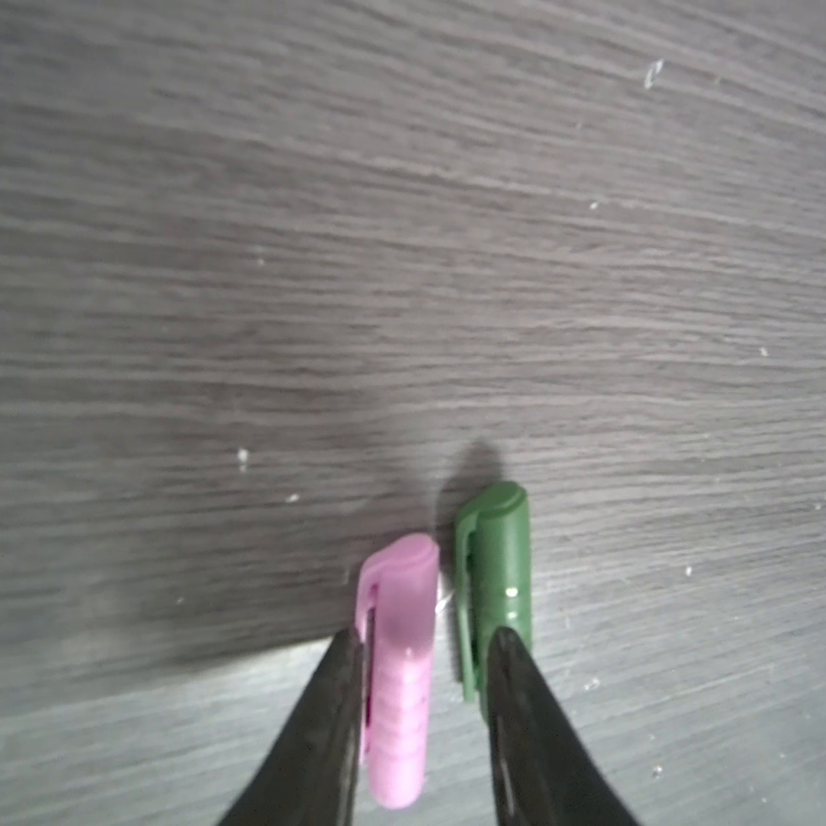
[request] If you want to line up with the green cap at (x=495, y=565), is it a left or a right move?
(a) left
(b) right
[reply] b
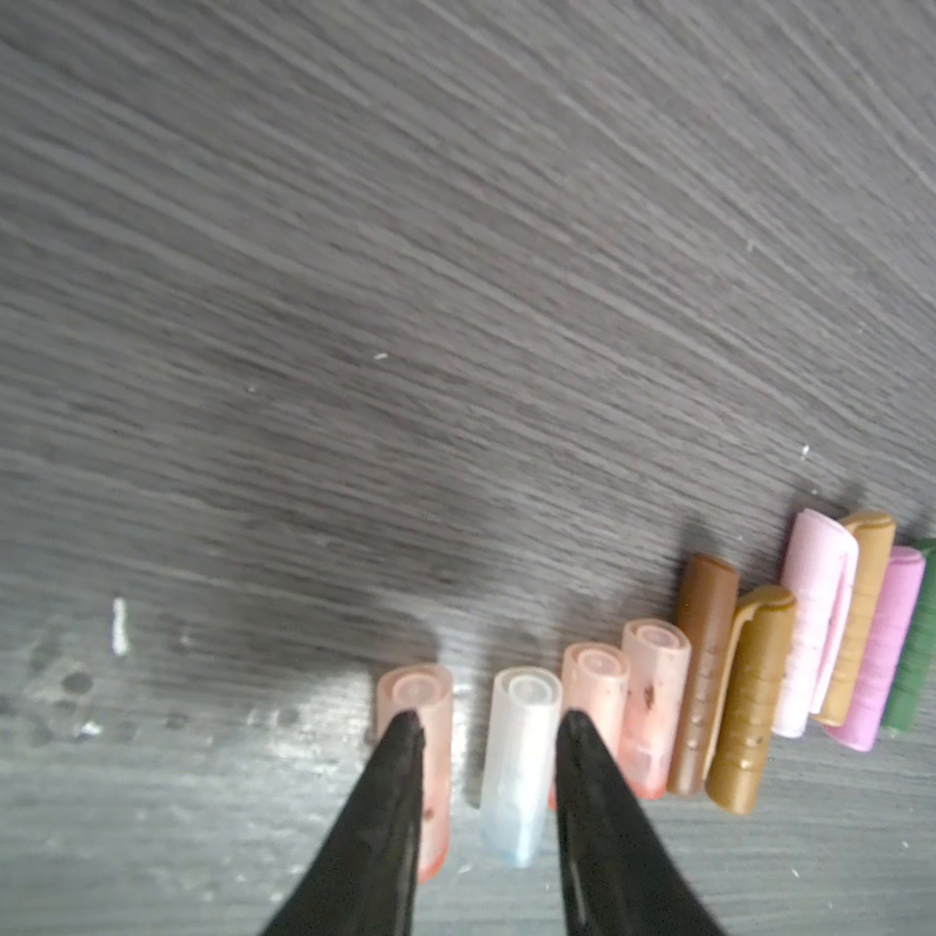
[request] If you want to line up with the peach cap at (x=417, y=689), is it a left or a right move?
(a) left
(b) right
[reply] a
